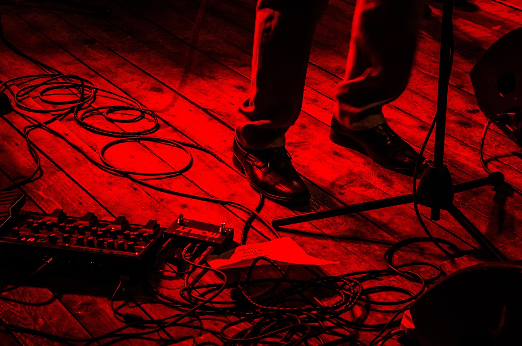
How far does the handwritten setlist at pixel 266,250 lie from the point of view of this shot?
Approximately 2.01 meters.
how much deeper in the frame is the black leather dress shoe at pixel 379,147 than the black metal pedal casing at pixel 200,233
Around 0.40 meters deeper.
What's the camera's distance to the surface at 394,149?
2.40 meters from the camera.
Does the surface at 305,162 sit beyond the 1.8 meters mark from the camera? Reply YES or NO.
YES
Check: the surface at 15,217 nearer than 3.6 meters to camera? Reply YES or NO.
YES
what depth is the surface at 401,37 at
The depth is 2.29 meters.
